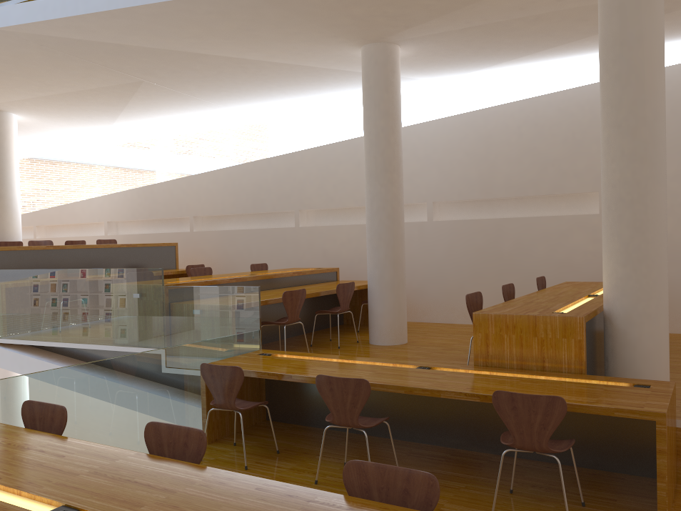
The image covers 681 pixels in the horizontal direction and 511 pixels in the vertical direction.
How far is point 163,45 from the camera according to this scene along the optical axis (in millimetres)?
7226

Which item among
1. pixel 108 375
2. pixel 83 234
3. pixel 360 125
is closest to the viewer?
pixel 108 375

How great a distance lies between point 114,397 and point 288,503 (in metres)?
2.49

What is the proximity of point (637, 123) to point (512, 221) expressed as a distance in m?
3.73

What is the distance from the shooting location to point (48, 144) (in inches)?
499

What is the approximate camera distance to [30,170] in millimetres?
13331

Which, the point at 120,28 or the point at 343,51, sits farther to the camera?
the point at 343,51

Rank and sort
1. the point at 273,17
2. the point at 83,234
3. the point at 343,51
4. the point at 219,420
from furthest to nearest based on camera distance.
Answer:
1. the point at 83,234
2. the point at 343,51
3. the point at 273,17
4. the point at 219,420

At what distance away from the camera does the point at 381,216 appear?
6.84 m

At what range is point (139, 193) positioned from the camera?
11488mm

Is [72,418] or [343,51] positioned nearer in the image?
[72,418]

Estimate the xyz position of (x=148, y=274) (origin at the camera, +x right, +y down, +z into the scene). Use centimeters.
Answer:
(-183, 18, 605)

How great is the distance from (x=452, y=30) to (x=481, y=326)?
133 inches

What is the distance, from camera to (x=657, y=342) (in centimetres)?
434

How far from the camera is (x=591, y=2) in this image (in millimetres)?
5649

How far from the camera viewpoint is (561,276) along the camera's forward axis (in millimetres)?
7717

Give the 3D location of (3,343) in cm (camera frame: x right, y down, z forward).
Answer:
(-383, 100, 723)

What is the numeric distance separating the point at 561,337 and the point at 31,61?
713 centimetres

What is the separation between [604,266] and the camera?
179 inches

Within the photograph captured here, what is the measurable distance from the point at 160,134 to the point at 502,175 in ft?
20.8

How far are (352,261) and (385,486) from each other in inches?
274

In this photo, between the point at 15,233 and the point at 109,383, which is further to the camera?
the point at 15,233

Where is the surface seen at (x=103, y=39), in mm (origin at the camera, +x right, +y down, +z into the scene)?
(-2639, -2405, 7093)
